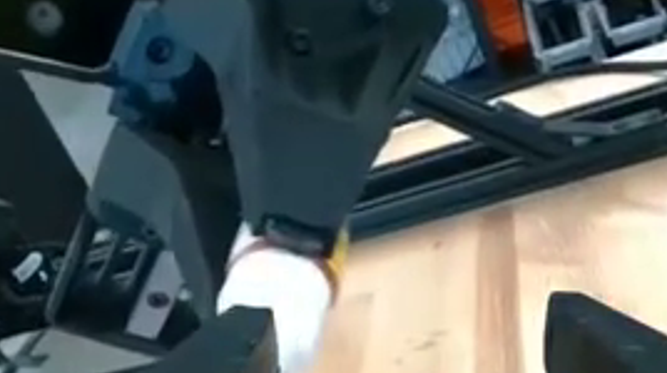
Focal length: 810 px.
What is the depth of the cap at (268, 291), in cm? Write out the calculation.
Physical size ≈ 1.8 cm
Endpoints: (224, 277), (328, 311)
Size in the image = √((328 − 224)² + (311 − 277)²) = 109 px
Distance from the camera = focal length × physical size ÷ size in the image = 810 × 1.8 ÷ 109 = 13.4 cm
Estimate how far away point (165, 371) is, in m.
0.079
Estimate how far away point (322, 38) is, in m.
0.169
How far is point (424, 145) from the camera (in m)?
0.648
